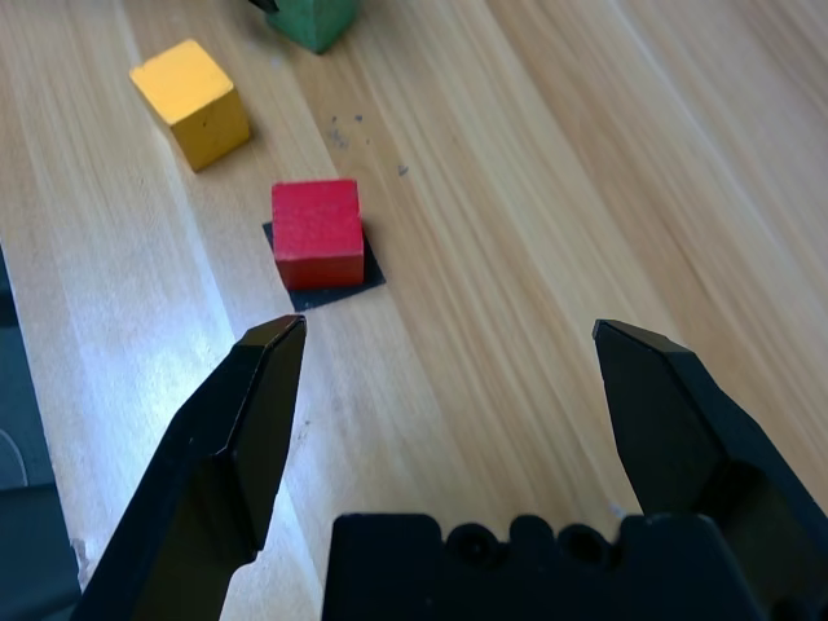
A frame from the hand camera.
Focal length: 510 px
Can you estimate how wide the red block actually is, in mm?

40

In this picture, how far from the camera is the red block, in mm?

229

